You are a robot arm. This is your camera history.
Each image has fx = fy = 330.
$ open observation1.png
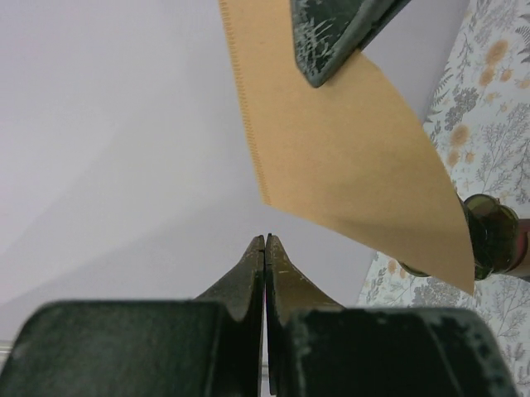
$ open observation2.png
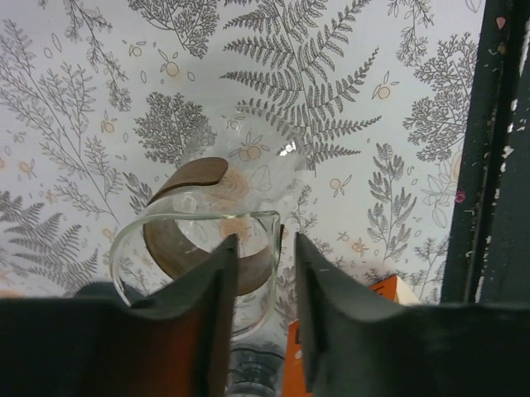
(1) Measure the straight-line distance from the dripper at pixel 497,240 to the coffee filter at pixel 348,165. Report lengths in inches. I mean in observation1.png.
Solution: Measured point to point, the dripper at pixel 497,240 and the coffee filter at pixel 348,165 are 12.1 inches apart.
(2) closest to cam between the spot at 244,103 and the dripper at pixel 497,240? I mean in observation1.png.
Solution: The spot at 244,103 and the dripper at pixel 497,240 differ in depth, and the closer of them is the spot at 244,103.
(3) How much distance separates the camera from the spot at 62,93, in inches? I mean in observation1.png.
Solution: The spot at 62,93 sits 22.3 inches from the camera.
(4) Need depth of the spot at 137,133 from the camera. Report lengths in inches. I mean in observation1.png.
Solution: The scene depth at the spot at 137,133 is 24.0 inches.
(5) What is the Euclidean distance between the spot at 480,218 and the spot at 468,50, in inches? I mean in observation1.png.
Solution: Straight-line distance, the spot at 480,218 to the spot at 468,50: 16.8 inches.
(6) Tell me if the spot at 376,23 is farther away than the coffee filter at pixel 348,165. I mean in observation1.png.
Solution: No.
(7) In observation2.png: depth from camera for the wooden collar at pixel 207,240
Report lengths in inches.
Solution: The depth of the wooden collar at pixel 207,240 is 11.6 inches.
